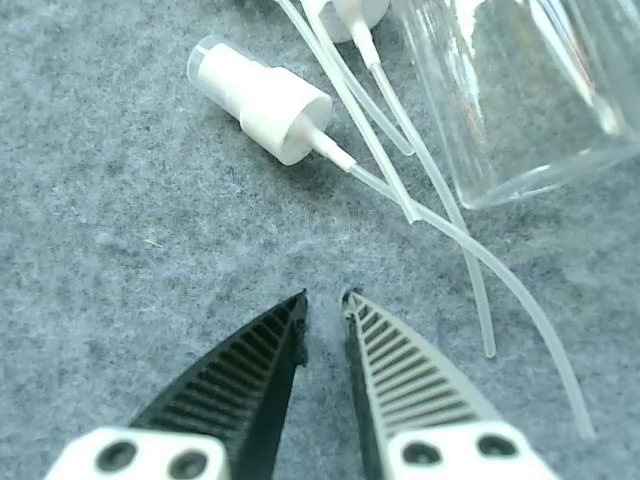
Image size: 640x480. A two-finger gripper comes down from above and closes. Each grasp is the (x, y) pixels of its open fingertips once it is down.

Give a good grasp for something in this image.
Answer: [[227, 18], [303, 209]]

